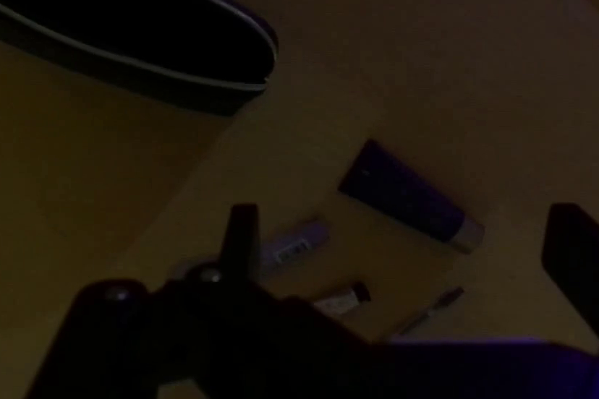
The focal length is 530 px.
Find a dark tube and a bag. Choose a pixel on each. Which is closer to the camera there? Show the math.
Dark tube: at (401, 191), depth ≈ 41.5 cm
Bag: at (93, 60), depth ≈ 26.8 cm
Depths: 26.8 < 41.5
Answer: bag
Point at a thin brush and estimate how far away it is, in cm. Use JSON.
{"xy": [430, 310], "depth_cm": 45.1}
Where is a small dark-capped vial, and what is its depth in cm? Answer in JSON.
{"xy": [342, 301], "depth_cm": 43.1}
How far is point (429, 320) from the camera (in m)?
0.45
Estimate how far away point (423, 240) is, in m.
0.44
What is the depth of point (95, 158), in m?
0.39
